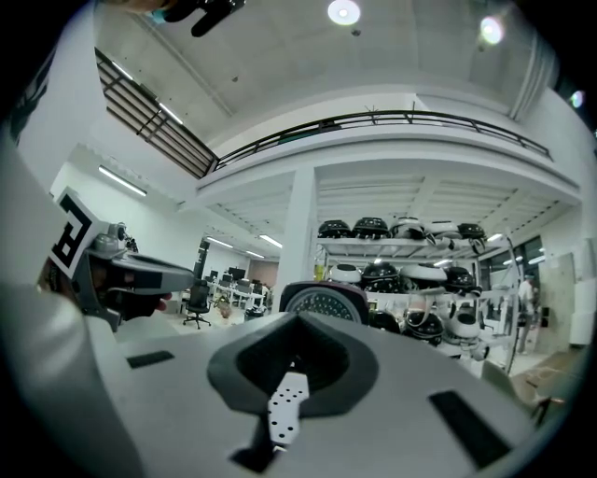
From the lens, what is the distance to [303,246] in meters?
1.135

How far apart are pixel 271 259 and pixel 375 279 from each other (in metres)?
5.407

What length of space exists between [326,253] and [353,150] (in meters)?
1.181

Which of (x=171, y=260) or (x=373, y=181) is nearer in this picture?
(x=373, y=181)

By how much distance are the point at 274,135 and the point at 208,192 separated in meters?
1.599

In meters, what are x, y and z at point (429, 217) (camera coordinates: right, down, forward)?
(2.497, -0.454, 2.123)

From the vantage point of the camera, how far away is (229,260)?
5824 millimetres

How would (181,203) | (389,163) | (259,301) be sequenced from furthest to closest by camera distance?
(259,301) > (181,203) > (389,163)

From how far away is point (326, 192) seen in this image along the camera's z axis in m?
2.181

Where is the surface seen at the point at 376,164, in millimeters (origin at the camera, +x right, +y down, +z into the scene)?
(756, -747, 1190)

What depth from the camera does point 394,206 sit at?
216.1 cm

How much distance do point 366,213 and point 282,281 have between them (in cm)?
219.6

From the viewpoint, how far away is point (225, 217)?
3.108 metres

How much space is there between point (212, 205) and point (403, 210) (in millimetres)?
3833

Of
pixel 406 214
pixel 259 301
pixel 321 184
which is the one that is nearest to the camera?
pixel 321 184

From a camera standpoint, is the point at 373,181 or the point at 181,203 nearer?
the point at 373,181

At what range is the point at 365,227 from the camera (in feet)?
3.469

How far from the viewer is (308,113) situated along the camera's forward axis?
2740 millimetres

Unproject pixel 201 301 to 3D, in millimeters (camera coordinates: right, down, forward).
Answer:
(-2518, 1560, 3057)

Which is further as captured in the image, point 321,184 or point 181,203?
point 181,203

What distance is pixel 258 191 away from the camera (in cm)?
195.0

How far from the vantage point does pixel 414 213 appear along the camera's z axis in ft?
6.554

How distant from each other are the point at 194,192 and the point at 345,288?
10.695 ft
